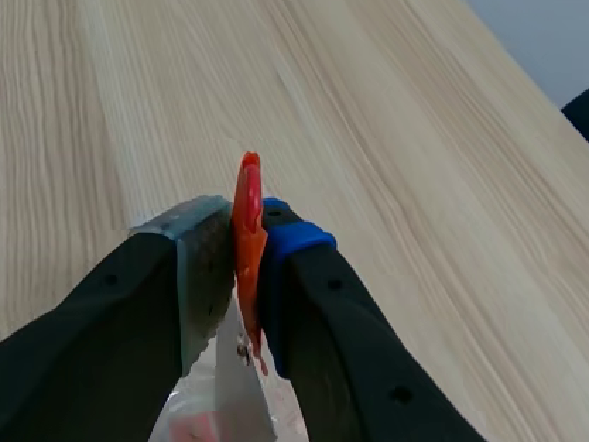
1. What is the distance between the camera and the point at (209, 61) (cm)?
42.7 centimetres
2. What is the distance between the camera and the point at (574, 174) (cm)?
44.6 centimetres
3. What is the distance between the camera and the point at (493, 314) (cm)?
34.3 centimetres
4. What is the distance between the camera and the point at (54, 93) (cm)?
36.8 centimetres
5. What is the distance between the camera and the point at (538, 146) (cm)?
45.9 centimetres
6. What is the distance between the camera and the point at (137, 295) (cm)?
8.7 centimetres
